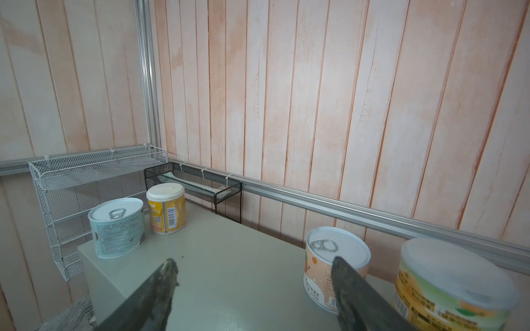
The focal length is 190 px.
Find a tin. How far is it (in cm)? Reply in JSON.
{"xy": [114, 217], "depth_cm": 28.7}
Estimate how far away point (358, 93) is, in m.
0.397
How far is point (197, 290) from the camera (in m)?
0.243
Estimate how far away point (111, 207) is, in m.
0.314
